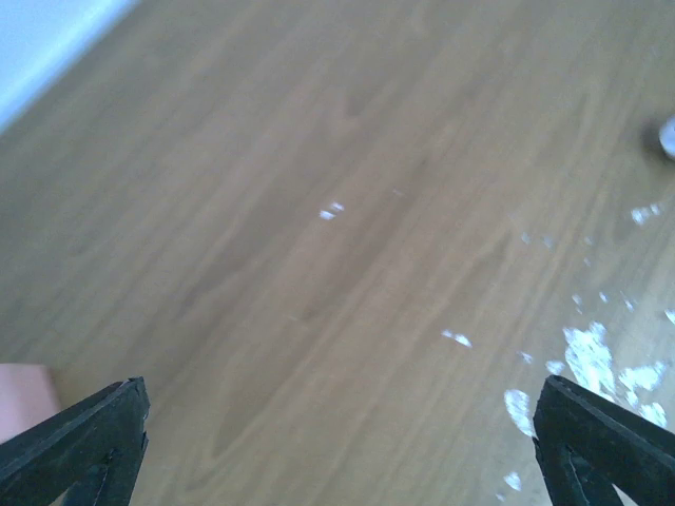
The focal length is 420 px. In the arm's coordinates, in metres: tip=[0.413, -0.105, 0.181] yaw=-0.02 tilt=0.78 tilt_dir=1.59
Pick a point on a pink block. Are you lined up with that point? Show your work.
Pink block: at (29, 403)
Where the gripper would land, going straight down: (350, 402)
Offset right in the picture ≈ -0.183 m
Offset up in the picture ≈ 0.000 m
Picture right, in the arm's axes = (cos(yaw), sin(yaw)) = (cos(-0.02), sin(-0.02)) = (1.000, -0.020)
Picture up, in the arm's axes = (-sin(yaw), cos(yaw)) = (0.020, 1.000)
Move = offset right × picture right + offset up × picture up = -0.183 × (1.000, -0.020) + 0.000 × (0.020, 1.000) = (-0.183, 0.004) m
Target = tip + move = (0.413, -0.105) + (-0.183, 0.004) = (0.230, -0.101) m
Length of the move = √((-0.183)² + 0.004²) = 0.183 m
Lined up (within 0.02 m)? 0.183 ≥ 0.02, so no
